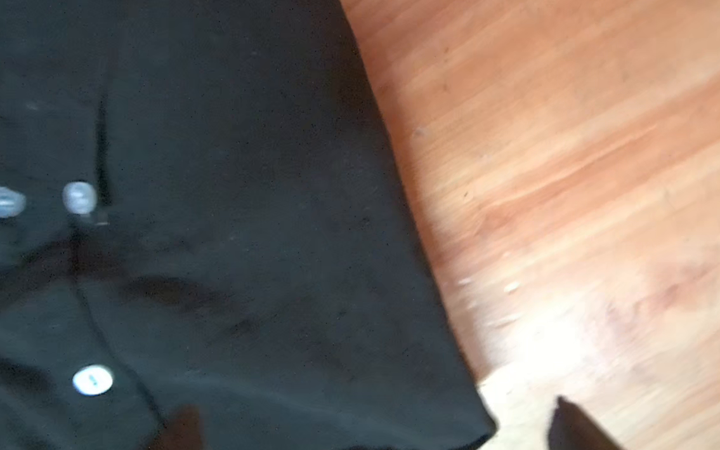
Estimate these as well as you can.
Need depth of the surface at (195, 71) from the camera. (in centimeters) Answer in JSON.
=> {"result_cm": 16.3}
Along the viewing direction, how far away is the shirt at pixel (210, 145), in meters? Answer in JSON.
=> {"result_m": 0.167}
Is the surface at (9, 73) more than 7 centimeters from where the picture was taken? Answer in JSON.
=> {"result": true}
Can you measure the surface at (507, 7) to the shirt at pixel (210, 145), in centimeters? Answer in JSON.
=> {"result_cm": 12.3}
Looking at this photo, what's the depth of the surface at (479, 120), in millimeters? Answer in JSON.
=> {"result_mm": 161}
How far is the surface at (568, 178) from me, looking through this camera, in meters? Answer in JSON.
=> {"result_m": 0.159}
